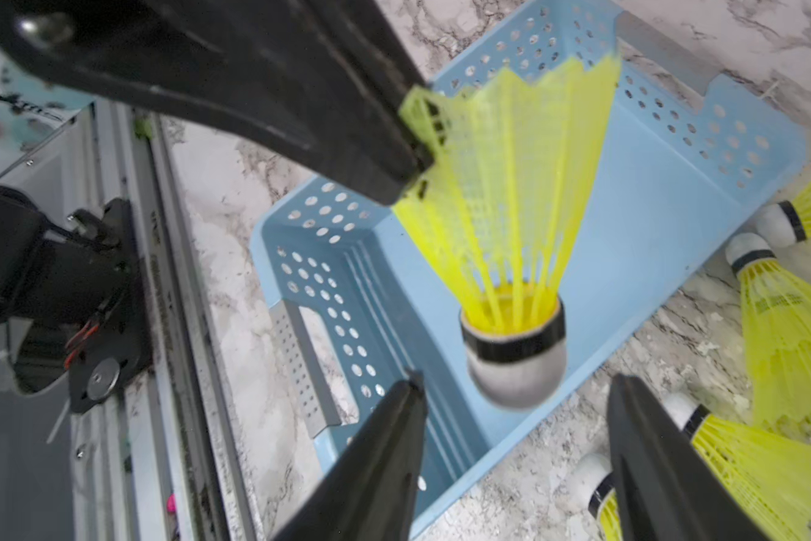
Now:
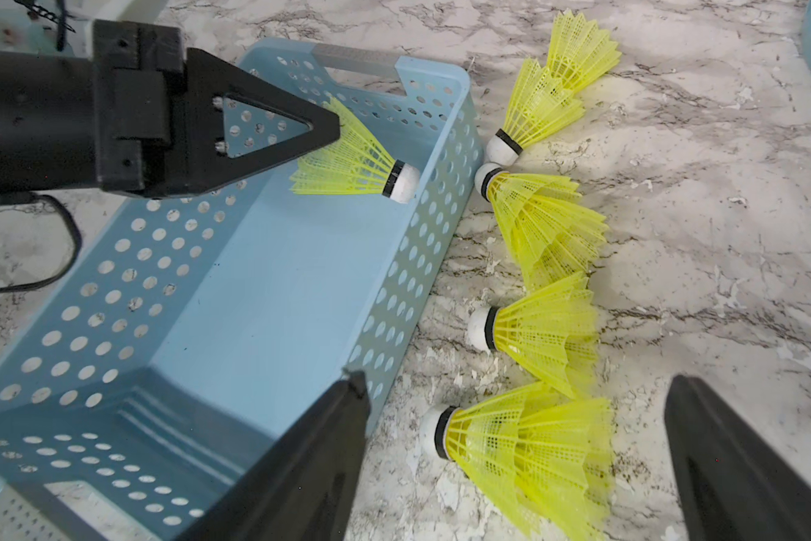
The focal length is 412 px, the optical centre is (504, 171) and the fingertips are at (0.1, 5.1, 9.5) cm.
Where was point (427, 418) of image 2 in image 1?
[587, 462]
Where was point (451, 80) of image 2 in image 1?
[783, 142]
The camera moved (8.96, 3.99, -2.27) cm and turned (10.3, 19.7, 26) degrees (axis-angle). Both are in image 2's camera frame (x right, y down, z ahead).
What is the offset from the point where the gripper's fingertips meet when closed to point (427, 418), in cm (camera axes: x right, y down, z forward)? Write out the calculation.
Same point in image 1: (587, 462)
Lens distortion: small
Without the rotation = (587, 462) rotated by (-10.3, -19.7, -26) degrees = (596, 519)
Disparity in x = 596 - 427 = 169 px
Pixels from centre = 596 - 504 = 92 px
Depth = (focal length × move right - pixels from centre × move ahead) / disparity = (412 × 8.96 - 92 × (-2.27)) / 169 = (3691.52 - (-208.84)) / 169 = 3900.36 / 169 = 23.1 cm
Right of the camera ≈ -4.4 cm
Down from the camera ≈ 12.9 cm
From the fingertips = (right, down, depth) - fingertips = (-4.4, 12.9, 23.1) - (0.1, 5.1, 9.5) = (-4.5, 7.8, 13.6) cm
Between the fingers? no
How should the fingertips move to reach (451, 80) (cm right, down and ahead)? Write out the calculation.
Same point in image 1: (783, 142)
Lens distortion: small
Without the rotation = (783, 142) rotated by (-10.3, -19.7, -26) degrees = (593, 141)
Disparity in x = 593 - 451 = 142 px
Pixels from centre = 593 - 504 = 89 px
Depth = (focal length × move right - pixels from centre × move ahead) / disparity = (412 × 8.96 - 89 × (-2.27)) / 142 = (3691.52 - (-202.03)) / 142 = 3893.55 / 142 = 27.4 cm
Right of the camera ≈ -3.5 cm
Down from the camera ≈ -5.7 cm
From the fingertips = (right, down, depth) - fingertips = (-3.5, -5.7, 27.4) - (0.1, 5.1, 9.5) = (-3.6, -10.8, 17.9) cm
Between the fingers? no
